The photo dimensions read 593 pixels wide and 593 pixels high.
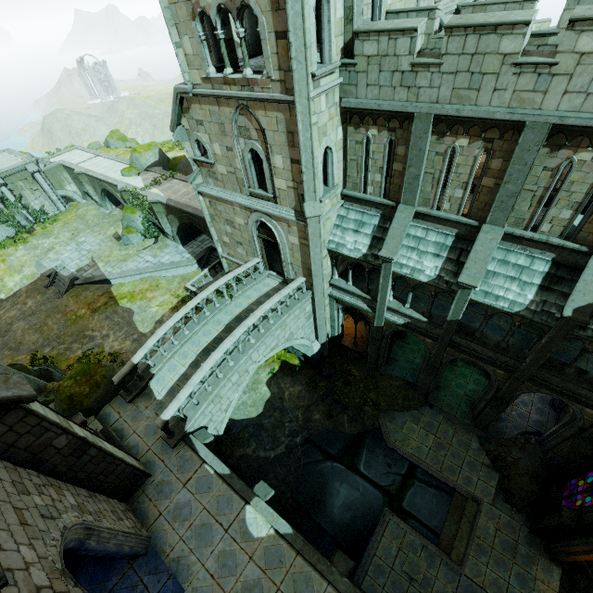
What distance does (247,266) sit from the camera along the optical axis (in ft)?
52.1

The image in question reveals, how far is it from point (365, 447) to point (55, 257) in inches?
1337

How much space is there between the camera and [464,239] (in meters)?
11.6

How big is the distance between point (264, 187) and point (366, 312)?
334 inches

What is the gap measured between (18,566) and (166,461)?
6872 millimetres

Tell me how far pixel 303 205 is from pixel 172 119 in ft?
24.9

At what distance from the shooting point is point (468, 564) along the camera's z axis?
41.7 ft

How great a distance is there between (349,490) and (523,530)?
7.72 m

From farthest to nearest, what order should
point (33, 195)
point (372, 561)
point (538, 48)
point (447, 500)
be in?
point (33, 195) > point (447, 500) > point (372, 561) > point (538, 48)

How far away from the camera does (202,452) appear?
438 inches

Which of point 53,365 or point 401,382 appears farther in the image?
point 53,365

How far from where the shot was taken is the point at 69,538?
6.47m

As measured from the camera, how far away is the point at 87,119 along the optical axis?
251ft

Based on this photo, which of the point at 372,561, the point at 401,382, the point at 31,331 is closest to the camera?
the point at 372,561

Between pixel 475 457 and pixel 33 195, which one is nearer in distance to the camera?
pixel 475 457

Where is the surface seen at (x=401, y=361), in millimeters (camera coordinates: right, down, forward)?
(6872, 4269, 19375)

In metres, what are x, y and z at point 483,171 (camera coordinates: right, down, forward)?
(6.28, -4.19, 9.98)

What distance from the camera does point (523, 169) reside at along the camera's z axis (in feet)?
29.9

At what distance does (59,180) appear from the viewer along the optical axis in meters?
35.8

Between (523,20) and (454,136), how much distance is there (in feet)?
9.84

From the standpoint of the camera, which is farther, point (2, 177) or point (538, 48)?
point (2, 177)

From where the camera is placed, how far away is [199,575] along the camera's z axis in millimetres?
8711

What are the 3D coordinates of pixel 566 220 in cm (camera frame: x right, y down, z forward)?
(863, -244, 947)
